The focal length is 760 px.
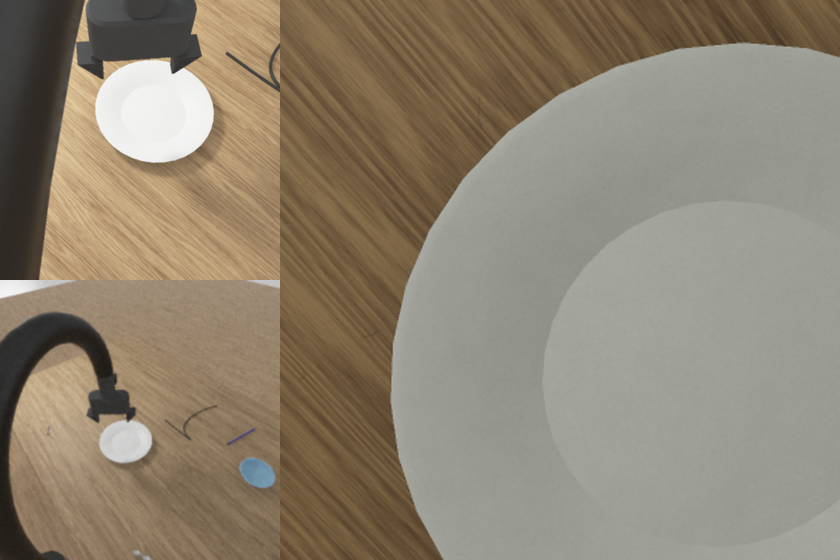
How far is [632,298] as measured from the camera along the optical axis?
8.02 inches

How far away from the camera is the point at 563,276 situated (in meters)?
0.201

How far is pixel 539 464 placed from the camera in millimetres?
209

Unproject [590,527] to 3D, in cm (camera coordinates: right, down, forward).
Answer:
(0.9, 6.9, 21.2)

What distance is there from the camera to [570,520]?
210 millimetres

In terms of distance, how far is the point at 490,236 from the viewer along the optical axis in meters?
0.191

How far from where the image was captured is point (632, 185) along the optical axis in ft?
0.637

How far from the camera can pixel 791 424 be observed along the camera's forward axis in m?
0.209

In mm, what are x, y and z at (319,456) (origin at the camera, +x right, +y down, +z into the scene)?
(-68, 50, 216)

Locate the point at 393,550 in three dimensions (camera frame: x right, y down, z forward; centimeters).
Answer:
(-4.8, 7.8, 22.1)

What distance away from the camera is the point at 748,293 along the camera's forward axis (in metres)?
0.203

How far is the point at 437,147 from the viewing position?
0.202 m

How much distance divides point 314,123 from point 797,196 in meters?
0.128
